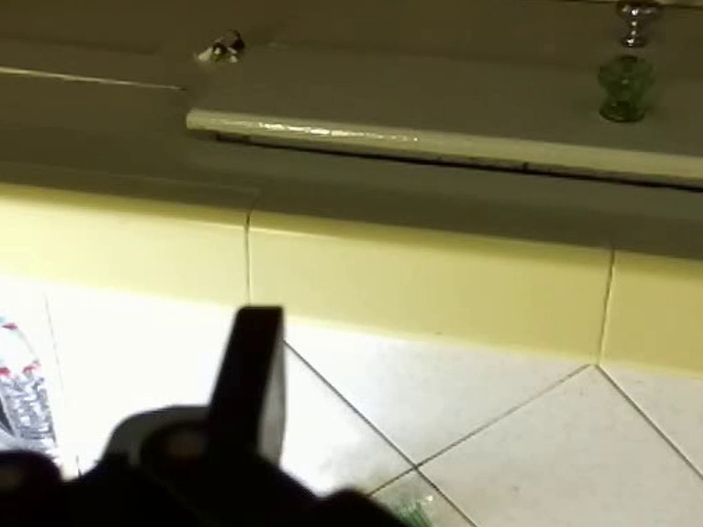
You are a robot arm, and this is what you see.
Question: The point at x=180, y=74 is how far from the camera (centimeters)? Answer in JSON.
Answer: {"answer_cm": 61.7}

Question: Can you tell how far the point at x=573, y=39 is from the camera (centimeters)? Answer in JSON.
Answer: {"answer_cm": 64.0}

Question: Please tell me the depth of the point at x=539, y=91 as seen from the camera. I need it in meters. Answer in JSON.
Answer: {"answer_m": 0.561}

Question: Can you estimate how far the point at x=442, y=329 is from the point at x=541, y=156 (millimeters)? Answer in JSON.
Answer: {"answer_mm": 110}

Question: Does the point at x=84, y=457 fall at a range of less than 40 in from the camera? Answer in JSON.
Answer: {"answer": true}

